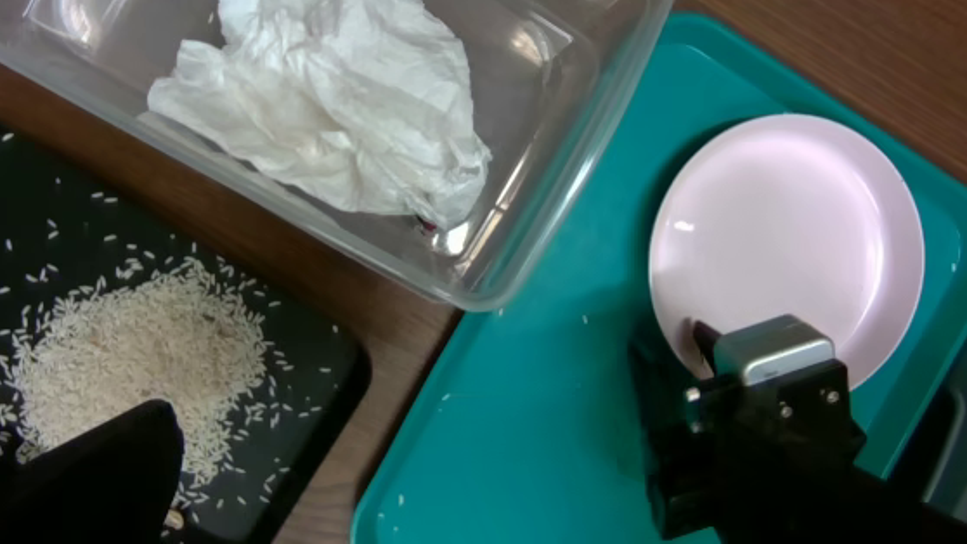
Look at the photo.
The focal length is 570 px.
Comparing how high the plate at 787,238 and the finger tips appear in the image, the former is higher.
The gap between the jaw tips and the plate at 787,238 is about 35.9 cm.
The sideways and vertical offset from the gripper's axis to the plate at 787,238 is 22.4 cm right and 9.4 cm down.
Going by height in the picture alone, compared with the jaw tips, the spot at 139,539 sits lower.
